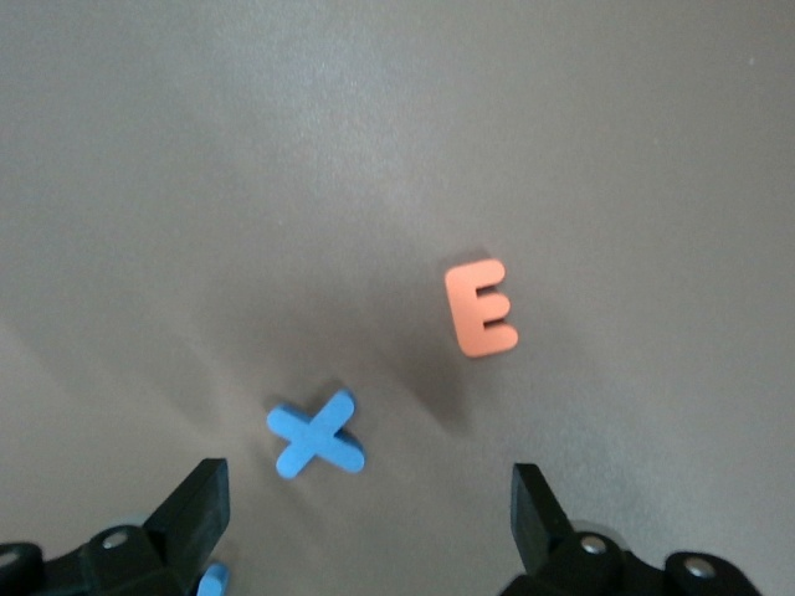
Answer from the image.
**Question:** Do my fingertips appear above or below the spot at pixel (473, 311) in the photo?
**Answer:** below

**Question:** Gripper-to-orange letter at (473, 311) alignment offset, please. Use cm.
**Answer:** 3.5 right, then 5.9 up

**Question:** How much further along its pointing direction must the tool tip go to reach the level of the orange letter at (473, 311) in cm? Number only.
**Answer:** 0.8

